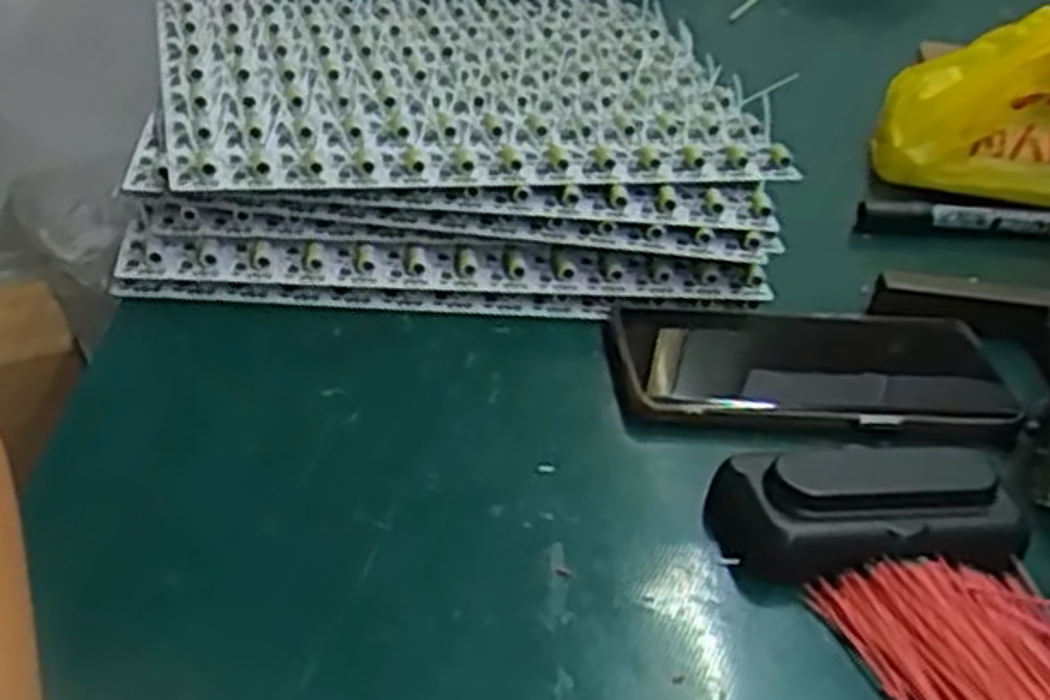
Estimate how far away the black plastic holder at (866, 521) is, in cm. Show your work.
Edges: (703, 523), (1021, 505)
Real span ≈ 11.3 cm
Span in the image = √((1021 - 703)² + (523 - 505)²) = 319 px
Focal length ≈ 1160 px
Depth = focal length · real span / span in the image = 1160 · 11.3 / 319 = 41.1 cm
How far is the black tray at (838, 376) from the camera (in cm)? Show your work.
Edges: (611, 378), (1015, 395)
Real span ≈ 17.3 cm
Span in the image = √((1015 - 611)² + (395 - 378)²) = 404 px
Depth = focal length · real span / span in the image = 1160 · 17.3 / 404 = 49.7 cm
